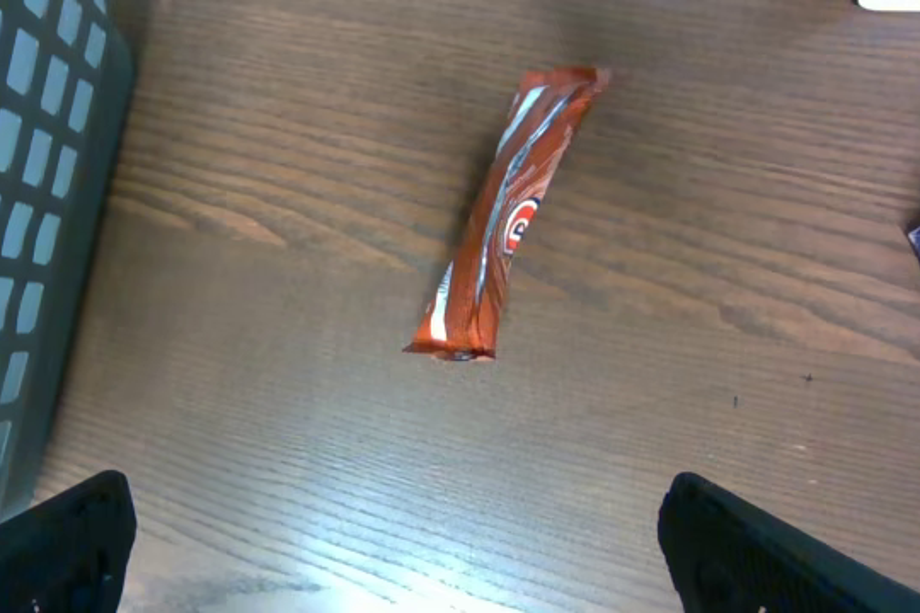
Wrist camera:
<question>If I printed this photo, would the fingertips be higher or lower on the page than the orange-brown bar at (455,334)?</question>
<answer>lower</answer>
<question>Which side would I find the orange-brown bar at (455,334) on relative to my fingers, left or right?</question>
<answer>right</answer>
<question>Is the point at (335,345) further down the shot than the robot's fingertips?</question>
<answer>no</answer>
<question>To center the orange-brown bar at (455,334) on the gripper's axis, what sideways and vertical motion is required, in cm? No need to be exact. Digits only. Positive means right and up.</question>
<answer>(3, -6)</answer>
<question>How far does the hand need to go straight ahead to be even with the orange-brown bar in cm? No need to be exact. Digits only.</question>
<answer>16</answer>
